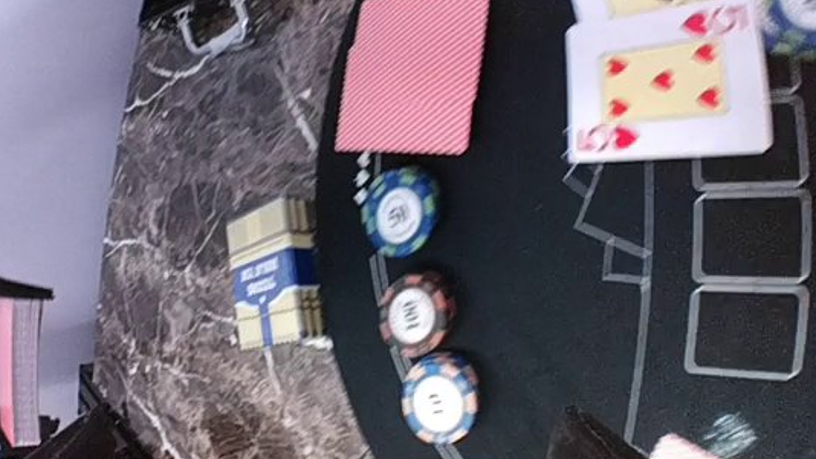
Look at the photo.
In the camera view, which horizontal direction from the blue-and-yellow card box at x=271, y=242 is the gripper in?
a. left b. right
=> b. right
With respect to the red-backed card deck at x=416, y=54, is the blue-and-yellow card box at x=271, y=242 on the right or the left as seen in the photo?
a. right b. left
=> b. left
To place the red-backed card deck at the blue-and-yellow card box at x=271, y=242, would a person move it down or up in the picture?
a. down b. up
=> a. down
